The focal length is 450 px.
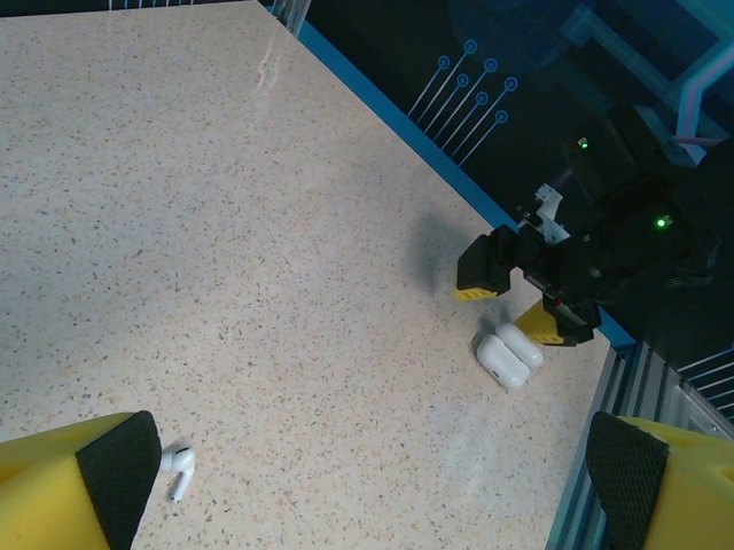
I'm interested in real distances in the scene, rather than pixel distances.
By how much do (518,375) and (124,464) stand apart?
0.43 m

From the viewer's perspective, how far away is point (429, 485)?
0.37 metres

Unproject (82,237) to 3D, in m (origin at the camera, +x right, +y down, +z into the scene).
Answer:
(-0.222, -0.029, 0.345)

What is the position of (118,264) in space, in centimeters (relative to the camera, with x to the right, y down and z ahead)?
(-19.5, -0.8, 34.8)

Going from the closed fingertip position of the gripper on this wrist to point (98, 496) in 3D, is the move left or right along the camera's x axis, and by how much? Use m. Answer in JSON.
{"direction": "left", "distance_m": 0.047}

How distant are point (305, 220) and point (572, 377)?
1.169 ft

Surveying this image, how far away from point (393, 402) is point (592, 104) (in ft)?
1.40

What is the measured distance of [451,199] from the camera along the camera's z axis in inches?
23.68

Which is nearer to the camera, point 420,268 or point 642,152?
point 642,152

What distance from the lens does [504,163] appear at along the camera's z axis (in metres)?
0.63

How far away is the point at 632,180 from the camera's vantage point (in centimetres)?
32.6

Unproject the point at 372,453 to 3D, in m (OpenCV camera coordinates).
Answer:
(0.004, 0.144, 0.359)

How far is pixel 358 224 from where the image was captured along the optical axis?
0.49 m

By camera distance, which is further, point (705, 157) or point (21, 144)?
point (21, 144)

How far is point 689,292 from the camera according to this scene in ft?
1.85

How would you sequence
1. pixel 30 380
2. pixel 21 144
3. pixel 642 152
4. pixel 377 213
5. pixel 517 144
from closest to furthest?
pixel 30 380 → pixel 642 152 → pixel 21 144 → pixel 377 213 → pixel 517 144

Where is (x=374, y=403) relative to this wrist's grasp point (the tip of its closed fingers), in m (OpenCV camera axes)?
(0.005, 0.077, 0.291)

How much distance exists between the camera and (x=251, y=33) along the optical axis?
600 mm

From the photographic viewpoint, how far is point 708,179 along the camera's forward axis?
28.7 centimetres

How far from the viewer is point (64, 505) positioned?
0.219 ft

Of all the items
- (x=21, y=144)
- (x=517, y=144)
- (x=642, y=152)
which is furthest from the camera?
(x=517, y=144)

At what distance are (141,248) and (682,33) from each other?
56.9 cm

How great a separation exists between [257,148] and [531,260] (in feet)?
1.01

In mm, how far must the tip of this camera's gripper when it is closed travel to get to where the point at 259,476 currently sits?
256

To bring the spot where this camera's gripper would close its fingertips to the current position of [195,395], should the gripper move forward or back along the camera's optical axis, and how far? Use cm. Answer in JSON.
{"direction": "forward", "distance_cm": 22.9}

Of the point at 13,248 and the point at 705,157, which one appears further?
the point at 13,248

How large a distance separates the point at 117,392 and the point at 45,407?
0.04 metres
